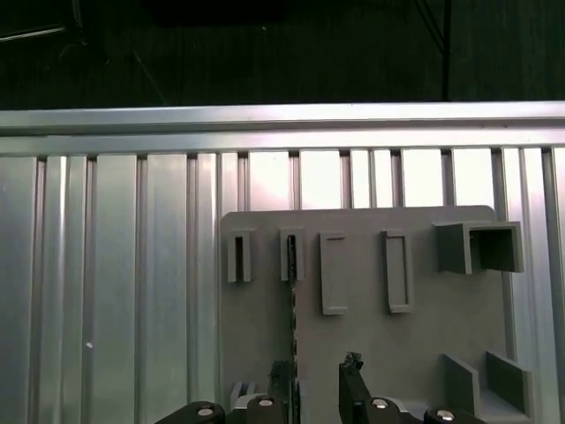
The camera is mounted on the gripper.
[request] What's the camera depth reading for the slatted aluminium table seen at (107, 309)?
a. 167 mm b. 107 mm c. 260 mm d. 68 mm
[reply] c
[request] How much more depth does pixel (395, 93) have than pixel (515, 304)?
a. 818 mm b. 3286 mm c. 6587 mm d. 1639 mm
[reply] a
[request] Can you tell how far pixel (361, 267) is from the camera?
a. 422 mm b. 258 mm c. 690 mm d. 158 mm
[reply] b
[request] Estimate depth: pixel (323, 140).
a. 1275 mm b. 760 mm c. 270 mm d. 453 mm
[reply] c
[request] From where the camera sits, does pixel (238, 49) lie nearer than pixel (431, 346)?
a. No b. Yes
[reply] a
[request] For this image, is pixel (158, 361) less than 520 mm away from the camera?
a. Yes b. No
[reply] a
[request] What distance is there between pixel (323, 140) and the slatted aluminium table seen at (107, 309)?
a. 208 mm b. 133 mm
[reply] a
